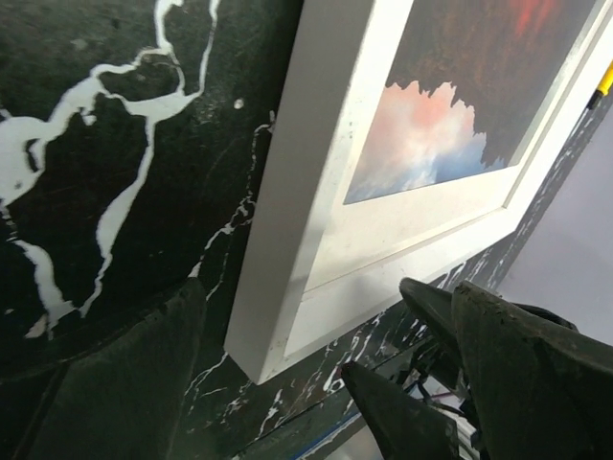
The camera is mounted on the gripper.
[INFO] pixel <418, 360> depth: 20.2 inches
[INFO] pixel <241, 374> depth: 8.3 inches
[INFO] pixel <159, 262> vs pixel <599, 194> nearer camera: pixel <159, 262>
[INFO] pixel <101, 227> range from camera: 4.5 inches
